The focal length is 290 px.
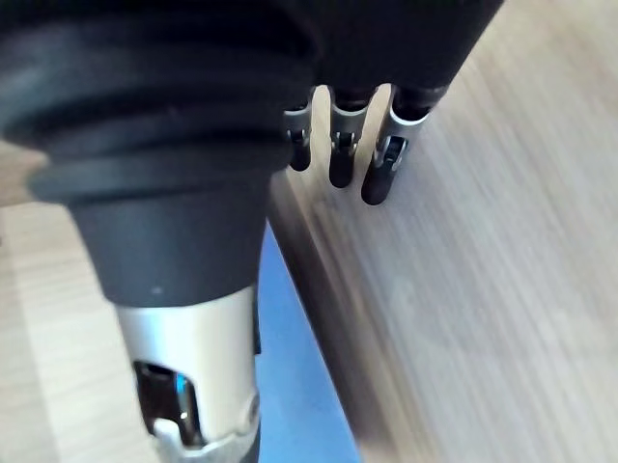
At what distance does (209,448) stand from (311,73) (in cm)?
8.6

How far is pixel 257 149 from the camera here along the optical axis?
2.25 inches

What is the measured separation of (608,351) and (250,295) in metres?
0.109

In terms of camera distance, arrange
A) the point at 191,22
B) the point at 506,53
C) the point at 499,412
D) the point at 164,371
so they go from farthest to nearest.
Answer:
the point at 499,412, the point at 506,53, the point at 164,371, the point at 191,22

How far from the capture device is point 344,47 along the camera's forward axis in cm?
6.3

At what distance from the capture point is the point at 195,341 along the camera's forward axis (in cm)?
6.1

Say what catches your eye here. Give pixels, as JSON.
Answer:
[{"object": "blue folder", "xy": [291, 377]}, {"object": "brown wood panel", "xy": [502, 242]}]

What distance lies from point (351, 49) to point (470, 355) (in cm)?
13.1

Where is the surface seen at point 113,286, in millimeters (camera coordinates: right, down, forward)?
(-38, 9, 60)

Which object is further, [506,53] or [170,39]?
[506,53]

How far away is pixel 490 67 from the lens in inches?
3.52

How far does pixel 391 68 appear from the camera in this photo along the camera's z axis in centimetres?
7.2

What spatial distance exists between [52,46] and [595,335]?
0.477 feet

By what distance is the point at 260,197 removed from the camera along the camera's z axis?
0.061 meters

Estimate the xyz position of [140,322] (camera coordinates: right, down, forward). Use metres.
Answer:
(-0.033, 0.017, 0.061)

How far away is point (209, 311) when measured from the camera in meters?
0.061

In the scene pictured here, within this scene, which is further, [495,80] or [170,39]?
[495,80]

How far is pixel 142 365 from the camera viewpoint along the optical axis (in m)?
0.065
